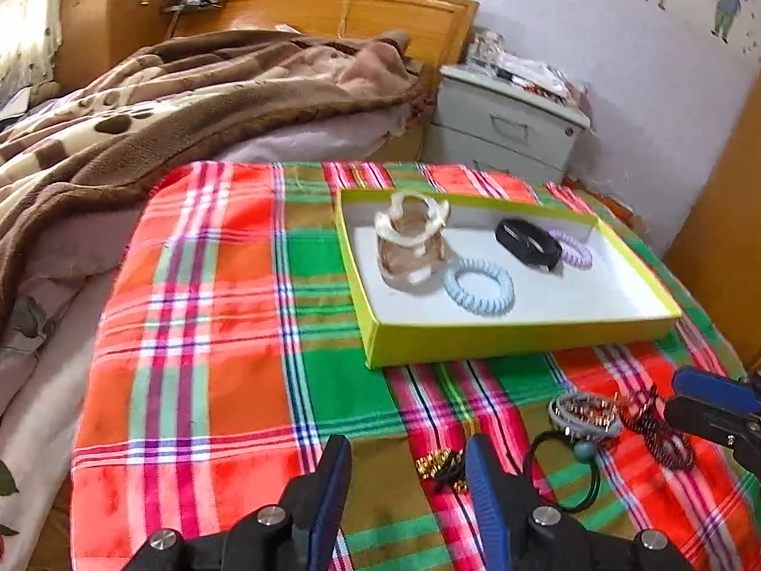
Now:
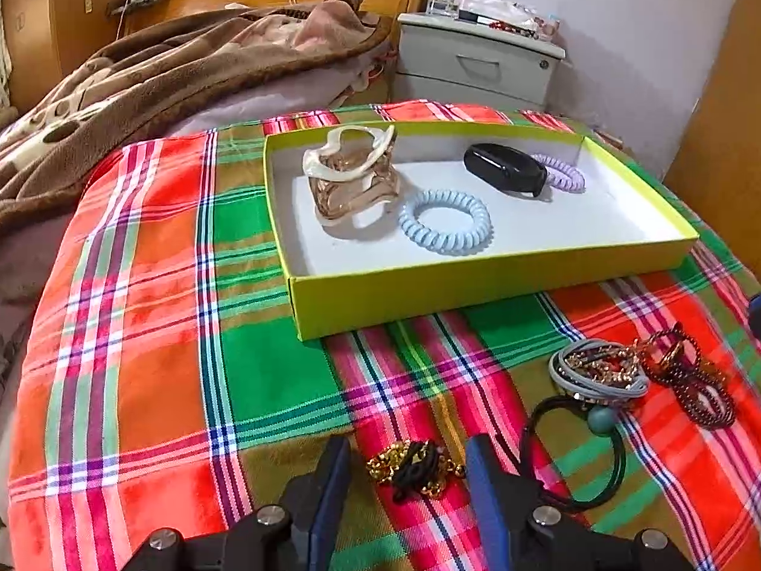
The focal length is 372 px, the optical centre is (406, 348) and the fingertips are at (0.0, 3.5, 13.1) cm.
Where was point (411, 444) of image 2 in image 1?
[450, 451]
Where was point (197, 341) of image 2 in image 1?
[281, 356]
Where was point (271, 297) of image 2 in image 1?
[343, 329]
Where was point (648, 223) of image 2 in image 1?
[641, 300]
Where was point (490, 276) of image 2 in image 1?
[511, 336]
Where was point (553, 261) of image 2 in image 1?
[560, 328]
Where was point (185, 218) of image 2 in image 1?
[262, 247]
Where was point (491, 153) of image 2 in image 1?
[518, 229]
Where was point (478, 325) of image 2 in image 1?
[498, 372]
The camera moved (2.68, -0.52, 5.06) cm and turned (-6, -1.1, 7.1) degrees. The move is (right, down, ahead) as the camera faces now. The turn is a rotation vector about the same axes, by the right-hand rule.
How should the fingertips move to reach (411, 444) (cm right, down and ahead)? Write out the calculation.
In image 1: (450, 451)
Lens distortion: small
Without the rotation = (450, 451) rotated by (6, 1.1, -7.1) degrees = (466, 404)
Shift in x = 466 - 411 = 55 px
Pixels from centre = 466 - 406 = 60 px
Depth = (focal length * move right - pixels from centre * move ahead) / shift = (372 * 2.68 - 60 * 5.06) / 55 = (996.96 - 303.6) / 55 = 693.36 / 55 = 12.6 cm
Right of the camera = (x - centre x) * depth / focal length = (411 - 406) * 12.6 / 372 = 0.2 cm
Down from the camera = (y - centre y) * depth / focal length = (444 - 348) * 12.6 / 372 = 3.3 cm
Offset = (right, down, depth) - fingertips = (0.2, 3.3, 12.6) - (0.0, 3.5, 13.1) = (0.2, -0.2, -0.5) cm
Between the fingers? yes
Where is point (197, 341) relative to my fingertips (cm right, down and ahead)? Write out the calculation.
In image 1: (281, 356)
Lens distortion: too large to triangulate
Depth by eye: about 14.2 cm
Right of the camera: about -9.0 cm
Down from the camera: about -0.3 cm
Offset = (right, down, depth) - fingertips = (-9.0, -0.3, 14.2) - (0.0, 3.5, 13.1) = (-9.0, -3.8, 1.1) cm
Between the fingers? no
